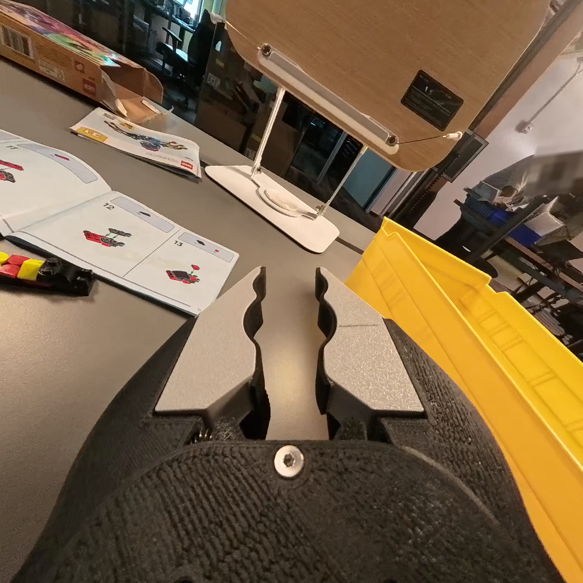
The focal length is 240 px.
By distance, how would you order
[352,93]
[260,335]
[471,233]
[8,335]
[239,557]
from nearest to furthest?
1. [239,557]
2. [8,335]
3. [260,335]
4. [352,93]
5. [471,233]

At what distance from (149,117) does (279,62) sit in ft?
0.724

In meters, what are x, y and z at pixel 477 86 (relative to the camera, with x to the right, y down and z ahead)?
(0.234, -0.259, 0.308)

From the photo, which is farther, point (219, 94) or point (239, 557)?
point (219, 94)

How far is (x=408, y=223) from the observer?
2766 millimetres

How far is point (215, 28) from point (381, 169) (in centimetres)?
276.8

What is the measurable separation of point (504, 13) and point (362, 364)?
0.463m

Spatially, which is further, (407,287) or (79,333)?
(407,287)

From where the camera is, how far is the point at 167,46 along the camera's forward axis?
117.22 inches

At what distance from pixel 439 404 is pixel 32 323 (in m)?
0.195

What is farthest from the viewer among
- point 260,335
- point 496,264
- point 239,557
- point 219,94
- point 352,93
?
point 496,264

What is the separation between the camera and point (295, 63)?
0.303 meters

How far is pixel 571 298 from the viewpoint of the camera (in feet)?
6.638

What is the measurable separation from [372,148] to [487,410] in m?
0.332

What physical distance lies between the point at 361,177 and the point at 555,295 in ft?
10.150

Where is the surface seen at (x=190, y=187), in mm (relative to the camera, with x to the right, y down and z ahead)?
(-132, -137, 322)

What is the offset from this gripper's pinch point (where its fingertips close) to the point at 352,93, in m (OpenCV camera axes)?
(0.081, -0.246, 0.167)

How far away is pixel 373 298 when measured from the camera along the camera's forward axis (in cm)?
26.8

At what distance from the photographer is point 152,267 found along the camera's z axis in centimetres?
19.9

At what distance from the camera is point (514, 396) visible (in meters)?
0.134

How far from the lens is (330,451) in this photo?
52 millimetres

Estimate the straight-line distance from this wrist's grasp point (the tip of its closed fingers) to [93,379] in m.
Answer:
0.123

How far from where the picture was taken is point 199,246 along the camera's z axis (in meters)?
0.246

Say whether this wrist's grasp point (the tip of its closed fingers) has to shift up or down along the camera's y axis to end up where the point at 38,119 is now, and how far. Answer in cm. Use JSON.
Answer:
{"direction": "up", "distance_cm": 17.0}

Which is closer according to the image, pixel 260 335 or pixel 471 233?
pixel 260 335

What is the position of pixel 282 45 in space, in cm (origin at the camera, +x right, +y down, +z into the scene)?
(-1.1, -31.1, 30.9)

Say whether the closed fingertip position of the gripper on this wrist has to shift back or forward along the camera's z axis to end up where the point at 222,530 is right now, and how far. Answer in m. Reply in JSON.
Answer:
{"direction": "back", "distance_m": 0.112}
